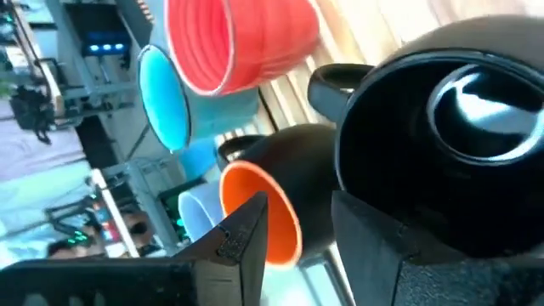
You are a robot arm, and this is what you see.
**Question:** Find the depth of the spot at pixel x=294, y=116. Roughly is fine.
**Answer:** 0.32 metres.

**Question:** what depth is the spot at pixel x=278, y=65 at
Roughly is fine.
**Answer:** 0.21 metres.

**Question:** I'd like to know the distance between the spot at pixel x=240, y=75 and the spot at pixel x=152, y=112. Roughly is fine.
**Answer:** 0.20 metres.

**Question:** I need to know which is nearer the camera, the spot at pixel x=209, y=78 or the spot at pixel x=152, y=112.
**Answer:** The spot at pixel x=209, y=78.

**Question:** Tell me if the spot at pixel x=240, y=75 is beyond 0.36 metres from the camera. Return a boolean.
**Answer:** False

